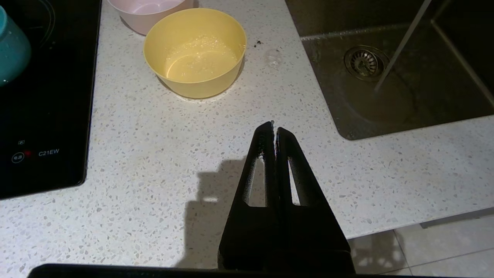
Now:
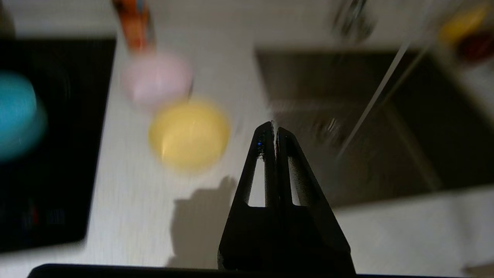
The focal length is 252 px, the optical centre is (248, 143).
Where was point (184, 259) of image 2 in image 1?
[201, 193]
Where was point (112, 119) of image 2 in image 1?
[105, 45]
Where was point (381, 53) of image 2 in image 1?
out of view
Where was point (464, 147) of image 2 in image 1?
out of view
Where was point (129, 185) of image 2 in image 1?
[131, 114]
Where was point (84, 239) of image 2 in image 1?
[83, 176]
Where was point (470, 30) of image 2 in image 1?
out of view
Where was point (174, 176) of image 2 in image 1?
[183, 102]
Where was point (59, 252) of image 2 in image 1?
[57, 191]
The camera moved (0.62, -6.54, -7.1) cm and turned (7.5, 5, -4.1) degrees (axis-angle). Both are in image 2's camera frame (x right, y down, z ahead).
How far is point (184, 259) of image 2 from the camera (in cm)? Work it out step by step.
Match in image 1: (201, 193)
Lens distortion: small
Corrected for the turn = (201, 193) rotated by (-7.5, -5, 4.1) degrees = (171, 225)
Parallax in y = 225 − 259 = -34 px
Pixels from centre = 225 − 143 = 82 px
Depth = (focal length × move down − pixels from centre × move ahead) / parallax = (252 × (-6.54) − 82 × (-7.1)) / (-34) = (-1648.08 − (-582.2)) / (-34) = -1065.88 / (-34) = 31.3 cm
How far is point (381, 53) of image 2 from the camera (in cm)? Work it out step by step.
Match in image 1: out of view, so can't triangulate
Estimated depth ≈ 63.0 cm
